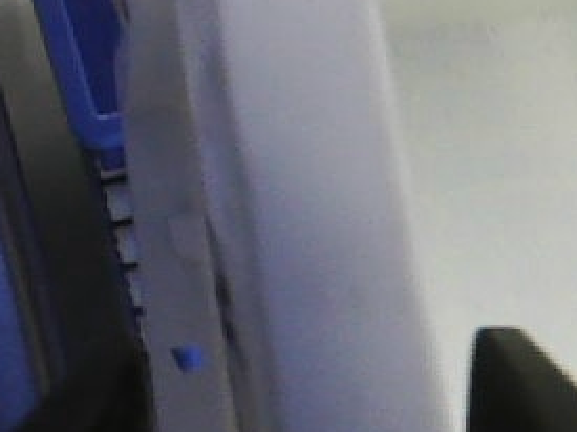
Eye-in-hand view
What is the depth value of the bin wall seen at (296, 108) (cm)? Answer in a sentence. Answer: The depth of the bin wall seen at (296, 108) is 8.8 centimeters.
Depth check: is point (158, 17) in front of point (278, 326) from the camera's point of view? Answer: Nope
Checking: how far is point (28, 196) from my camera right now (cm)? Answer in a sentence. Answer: Point (28, 196) sits 31.4 centimeters from the camera.
